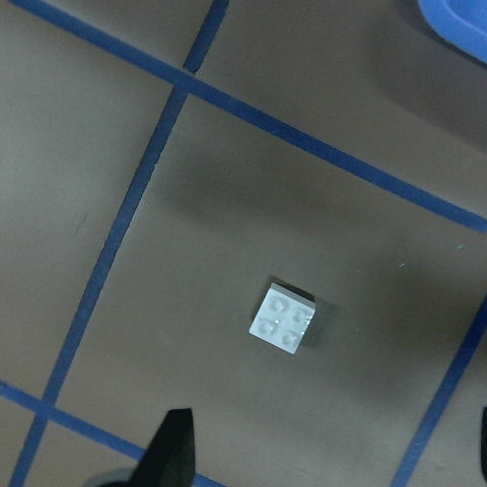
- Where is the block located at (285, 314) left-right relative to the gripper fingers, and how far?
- 2.4 cm to the left
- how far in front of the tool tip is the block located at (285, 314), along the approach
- 13.2 cm
